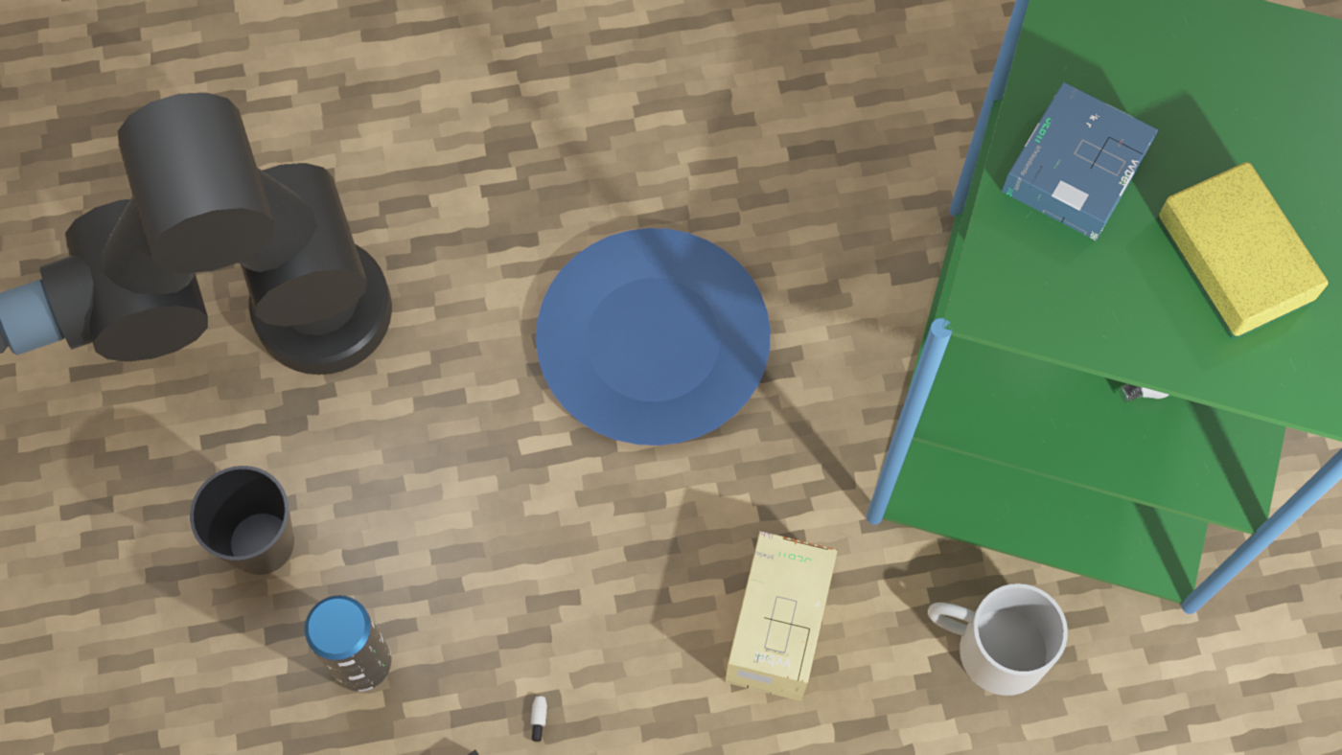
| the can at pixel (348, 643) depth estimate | 1.52 m |
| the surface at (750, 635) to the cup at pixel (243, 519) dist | 0.47 m |
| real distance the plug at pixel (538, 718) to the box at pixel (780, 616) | 0.23 m |
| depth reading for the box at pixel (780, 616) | 1.59 m |
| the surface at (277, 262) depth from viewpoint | 1.56 m |
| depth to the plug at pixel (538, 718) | 1.62 m |
